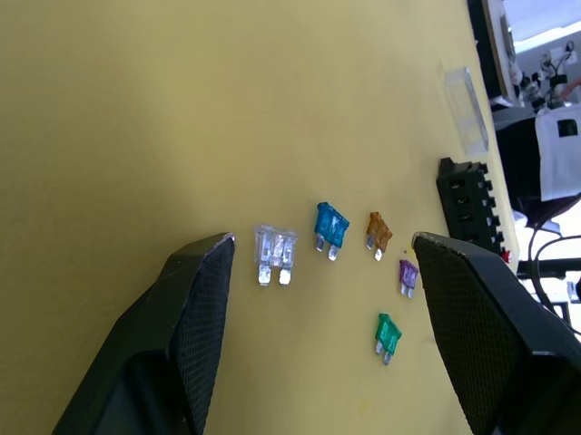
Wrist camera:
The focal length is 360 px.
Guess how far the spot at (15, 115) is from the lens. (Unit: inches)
2.7 inches

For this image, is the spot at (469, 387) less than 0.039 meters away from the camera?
no

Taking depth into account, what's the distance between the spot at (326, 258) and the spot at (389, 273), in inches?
2.4 inches

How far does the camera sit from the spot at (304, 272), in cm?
12.9 centimeters

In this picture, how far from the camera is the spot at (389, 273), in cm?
18.8 centimeters

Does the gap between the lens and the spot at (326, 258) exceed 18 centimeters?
no

